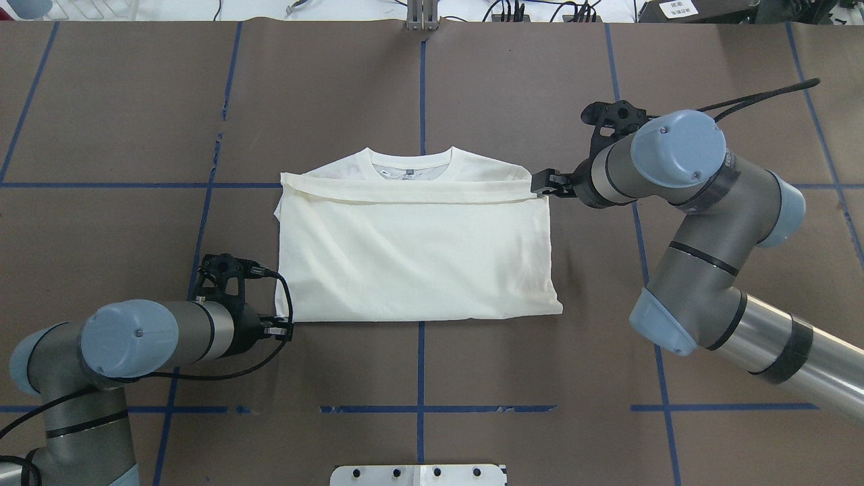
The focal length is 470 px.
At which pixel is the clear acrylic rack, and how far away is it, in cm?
(68, 10), 116.0 cm
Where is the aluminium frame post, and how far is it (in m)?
(422, 15), 0.990 m
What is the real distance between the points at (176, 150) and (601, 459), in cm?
94.5
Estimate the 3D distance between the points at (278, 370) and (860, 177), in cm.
114.1
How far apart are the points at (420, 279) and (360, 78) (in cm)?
45.7
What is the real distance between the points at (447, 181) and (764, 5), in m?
0.940
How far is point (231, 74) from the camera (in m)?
0.981
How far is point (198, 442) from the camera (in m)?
0.735
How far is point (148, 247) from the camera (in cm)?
85.0
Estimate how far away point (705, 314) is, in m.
0.500
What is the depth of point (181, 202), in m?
0.887
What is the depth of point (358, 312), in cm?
79.1
